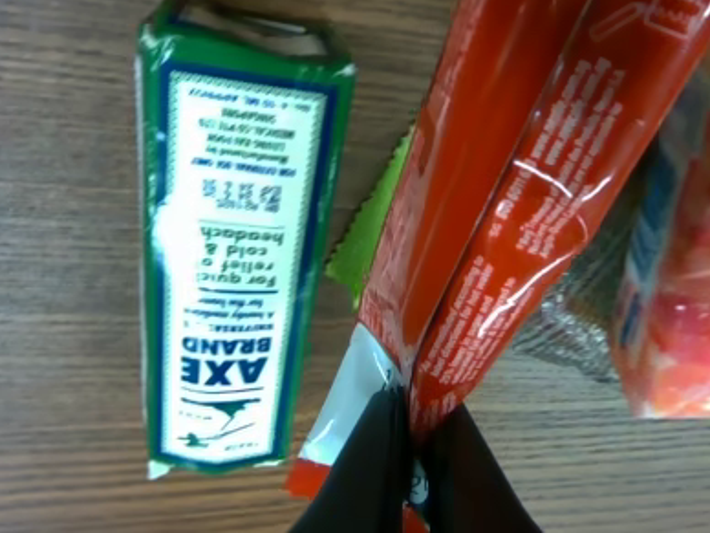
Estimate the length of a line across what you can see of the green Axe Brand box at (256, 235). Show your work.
Real span ≈ 3.0 cm
Opposite edges: (143, 235), (324, 235)
Span in pixels = 324 − 143 = 181 px
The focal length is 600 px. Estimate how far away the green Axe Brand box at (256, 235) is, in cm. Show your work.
Distance = focal length × real span / span in pixels = 600 × 3.0 / 181 = 9.9 cm
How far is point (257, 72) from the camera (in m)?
0.091
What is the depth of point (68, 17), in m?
0.107
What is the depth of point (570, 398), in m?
0.182
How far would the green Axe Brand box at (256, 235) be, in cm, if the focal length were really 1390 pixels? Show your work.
Distance = focal length × real span / span in pixels = 1390 × 3.0 / 181 = 23.0 cm
